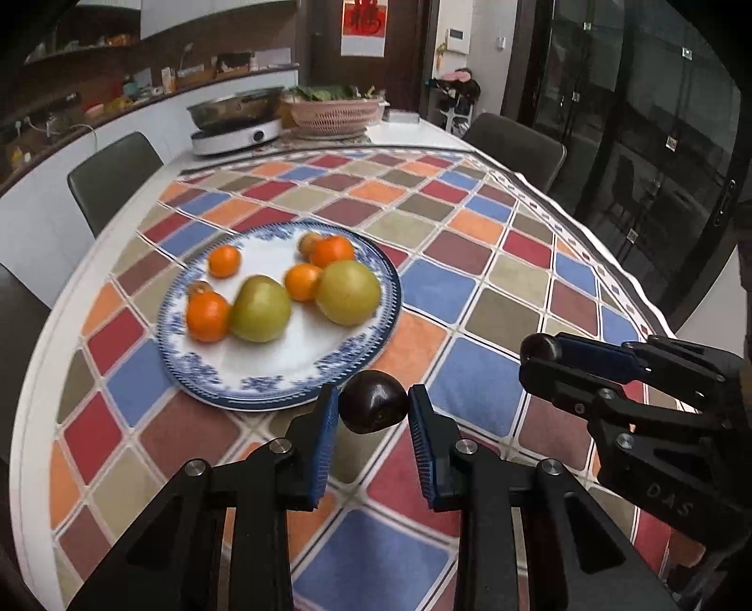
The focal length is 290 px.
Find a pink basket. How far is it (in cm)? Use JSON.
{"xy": [336, 113], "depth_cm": 52.3}
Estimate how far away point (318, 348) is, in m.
0.21
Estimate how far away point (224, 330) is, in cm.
19.9
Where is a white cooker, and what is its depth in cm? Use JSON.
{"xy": [235, 137], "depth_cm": 51.1}
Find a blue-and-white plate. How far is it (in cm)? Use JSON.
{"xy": [282, 390], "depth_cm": 17.6}
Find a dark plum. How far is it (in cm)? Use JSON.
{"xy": [372, 401], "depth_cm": 11.3}
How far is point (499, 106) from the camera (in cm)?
136.0
